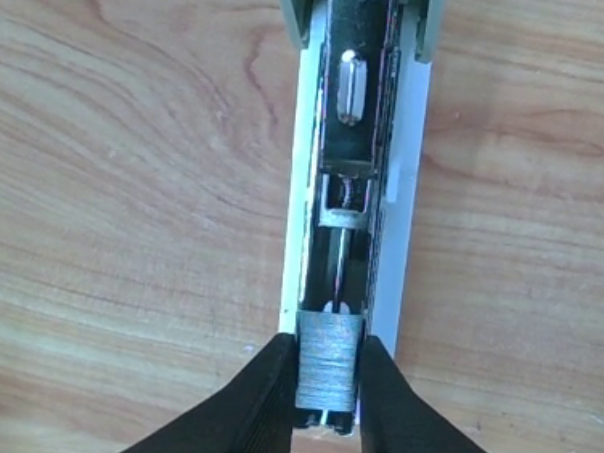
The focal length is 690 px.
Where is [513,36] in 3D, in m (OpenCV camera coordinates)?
(0.050, -0.045, 0.160)

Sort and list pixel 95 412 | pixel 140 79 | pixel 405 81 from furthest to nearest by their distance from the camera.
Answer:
pixel 95 412 → pixel 140 79 → pixel 405 81

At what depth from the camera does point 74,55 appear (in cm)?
17.7

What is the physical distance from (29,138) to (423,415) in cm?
13.3

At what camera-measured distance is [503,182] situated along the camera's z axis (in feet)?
0.549

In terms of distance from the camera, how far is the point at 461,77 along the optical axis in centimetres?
16.4

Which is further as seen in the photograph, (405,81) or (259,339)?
(259,339)

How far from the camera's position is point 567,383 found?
175 mm

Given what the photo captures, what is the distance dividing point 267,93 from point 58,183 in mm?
60

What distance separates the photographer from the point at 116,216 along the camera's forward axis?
0.184 metres

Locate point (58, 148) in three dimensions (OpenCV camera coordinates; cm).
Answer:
(-6.2, -2.0, 18.3)

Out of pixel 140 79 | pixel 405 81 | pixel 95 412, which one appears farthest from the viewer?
pixel 95 412

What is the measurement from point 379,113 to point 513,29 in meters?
0.047

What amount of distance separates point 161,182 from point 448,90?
7.6cm

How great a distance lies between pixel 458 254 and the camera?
0.173 meters

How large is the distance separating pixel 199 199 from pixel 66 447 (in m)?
0.084

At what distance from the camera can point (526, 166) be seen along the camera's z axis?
16.6 centimetres

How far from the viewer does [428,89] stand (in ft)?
0.543

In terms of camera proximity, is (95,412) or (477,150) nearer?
(477,150)

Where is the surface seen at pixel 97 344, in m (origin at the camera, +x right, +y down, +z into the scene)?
(-0.056, 0.033, 0.193)

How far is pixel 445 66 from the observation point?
164 millimetres
